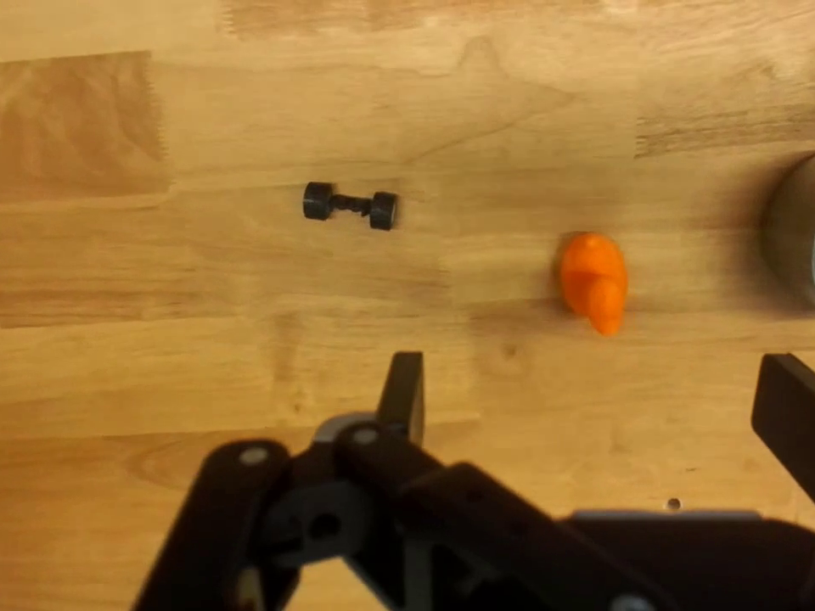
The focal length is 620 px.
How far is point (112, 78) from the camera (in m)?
0.350
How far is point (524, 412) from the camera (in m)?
0.397
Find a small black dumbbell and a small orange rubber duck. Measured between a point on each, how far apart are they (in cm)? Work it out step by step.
Small black dumbbell: pixel (351, 203), depth ~ 35.2 cm
Small orange rubber duck: pixel (591, 276), depth ~ 33.5 cm
Offset across the image ~ 13.9 cm
Depth offset = 35.2 - 33.5 = 1.7 cm
Straight-line distance = sqrt(offset across the image**2 + depth offset**2) = sqrt(13.9**2 + 1.7**2) = 14.0 cm
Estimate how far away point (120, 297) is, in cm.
38.8
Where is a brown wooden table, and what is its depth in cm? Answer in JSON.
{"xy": [182, 374], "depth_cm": 40.1}
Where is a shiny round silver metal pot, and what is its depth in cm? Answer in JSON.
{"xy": [799, 229], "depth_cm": 31.5}
